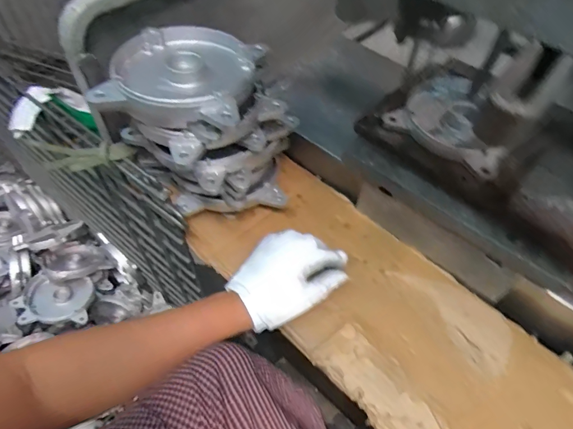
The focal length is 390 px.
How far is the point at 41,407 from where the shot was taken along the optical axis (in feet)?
1.065

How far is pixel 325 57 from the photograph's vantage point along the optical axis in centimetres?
65.9

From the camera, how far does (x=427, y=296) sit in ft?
1.558

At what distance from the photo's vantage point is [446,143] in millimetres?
462

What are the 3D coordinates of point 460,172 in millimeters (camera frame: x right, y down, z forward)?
(202, -48, 458)

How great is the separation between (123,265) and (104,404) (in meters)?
0.639

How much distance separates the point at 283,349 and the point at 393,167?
730 mm

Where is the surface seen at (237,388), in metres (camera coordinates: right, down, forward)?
(-0.066, 0.237, 0.529)

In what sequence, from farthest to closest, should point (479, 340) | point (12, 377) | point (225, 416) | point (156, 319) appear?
point (225, 416), point (479, 340), point (156, 319), point (12, 377)

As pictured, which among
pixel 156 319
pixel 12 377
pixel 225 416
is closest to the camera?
pixel 12 377

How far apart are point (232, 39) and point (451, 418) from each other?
465 millimetres

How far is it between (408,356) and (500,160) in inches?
9.78

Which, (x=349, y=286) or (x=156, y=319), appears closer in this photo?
(x=156, y=319)

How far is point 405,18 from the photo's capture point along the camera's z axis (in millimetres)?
301

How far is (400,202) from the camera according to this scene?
1.588 ft

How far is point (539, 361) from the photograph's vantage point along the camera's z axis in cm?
42.8

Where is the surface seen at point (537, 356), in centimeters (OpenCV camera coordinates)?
(28.1, 15.9, 43.4)

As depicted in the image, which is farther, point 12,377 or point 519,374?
point 519,374

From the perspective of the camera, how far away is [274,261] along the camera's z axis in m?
0.446

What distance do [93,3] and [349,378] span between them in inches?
19.08

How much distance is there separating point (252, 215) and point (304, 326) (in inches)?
6.75

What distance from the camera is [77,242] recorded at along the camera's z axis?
1.028 m

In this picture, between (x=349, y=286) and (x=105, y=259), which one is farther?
(x=105, y=259)
